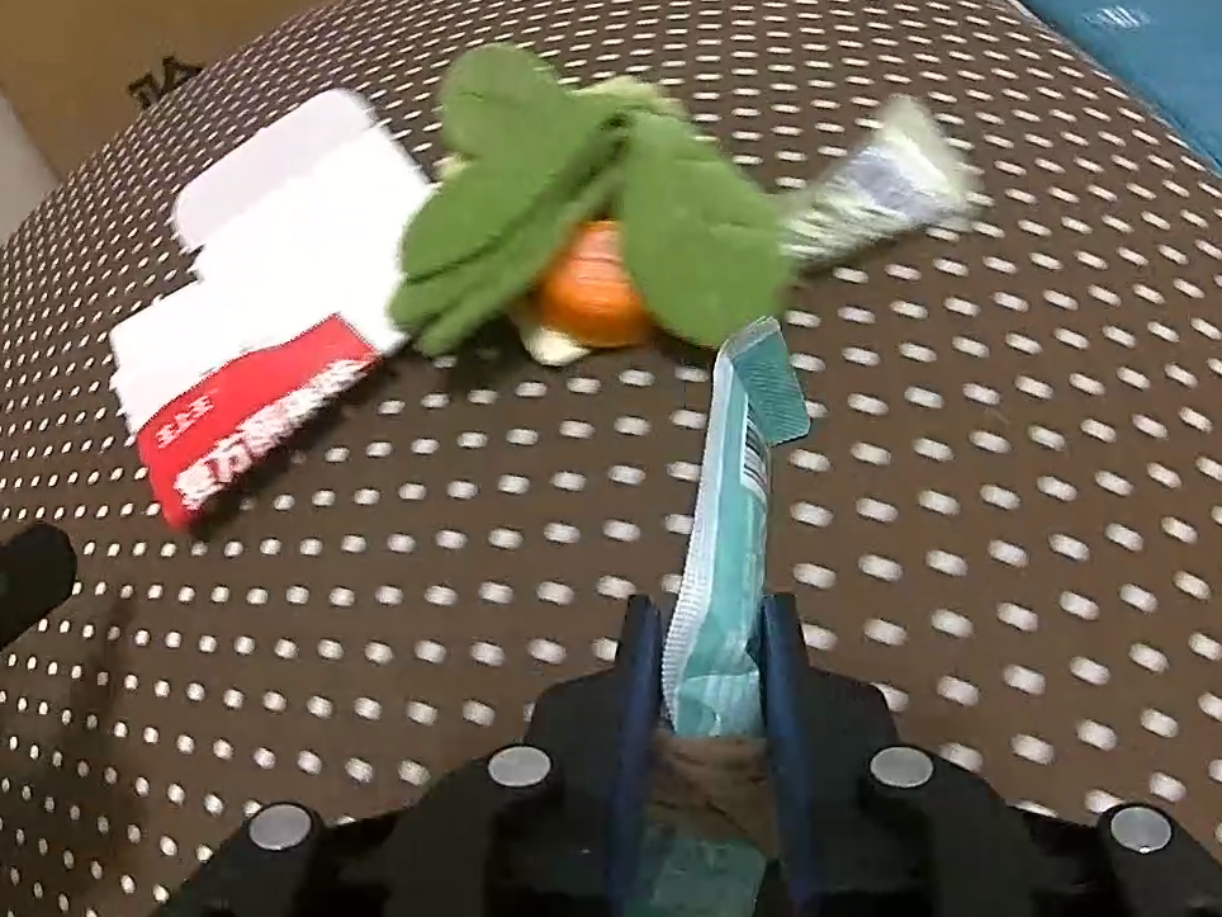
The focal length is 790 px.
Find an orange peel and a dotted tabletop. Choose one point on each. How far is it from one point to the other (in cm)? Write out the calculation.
Orange peel: pixel (593, 296), depth: about 16.2 cm
Dotted tabletop: pixel (1088, 467), depth: about 14.0 cm
Difference across the image: about 10.4 cm
Depth difference = 16.2 - 14.0 = 2.2 cm
Straight-line distance = sqrt(difference across the image^2 + depth difference^2) = sqrt(10.4^2 + 2.2^2) = 10.6 cm
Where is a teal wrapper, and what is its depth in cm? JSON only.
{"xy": [733, 518], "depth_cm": 12.7}
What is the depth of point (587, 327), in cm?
16.6
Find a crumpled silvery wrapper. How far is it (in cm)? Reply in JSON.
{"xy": [879, 188], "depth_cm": 17.6}
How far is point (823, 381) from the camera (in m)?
0.160
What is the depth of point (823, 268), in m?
0.177
